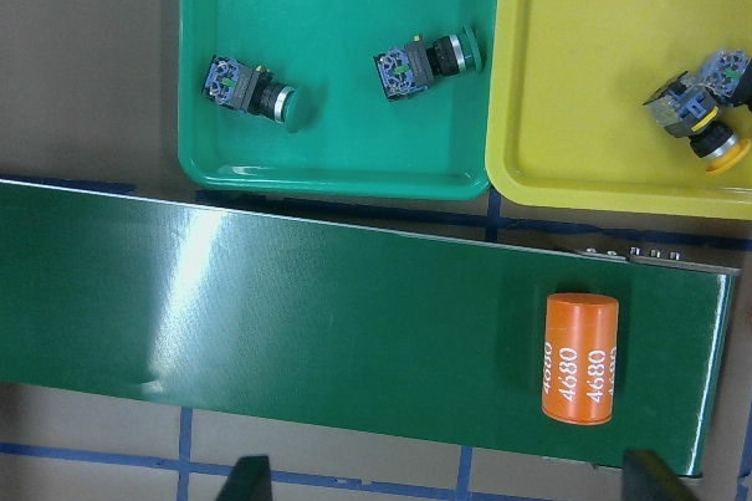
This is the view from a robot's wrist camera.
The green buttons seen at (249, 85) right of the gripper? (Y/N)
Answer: N
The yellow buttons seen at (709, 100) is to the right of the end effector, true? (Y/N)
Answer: Y
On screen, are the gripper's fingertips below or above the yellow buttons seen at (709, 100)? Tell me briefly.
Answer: In the image, the gripper's fingertips are below the yellow buttons seen at (709, 100).
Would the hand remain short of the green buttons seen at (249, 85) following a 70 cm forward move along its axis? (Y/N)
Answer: N
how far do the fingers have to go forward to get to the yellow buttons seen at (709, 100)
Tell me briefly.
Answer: Roughly 28.5 cm ahead of the tips.
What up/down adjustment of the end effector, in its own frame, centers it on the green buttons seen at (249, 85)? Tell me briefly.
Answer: 15.7 cm up relative to the gripper axis.
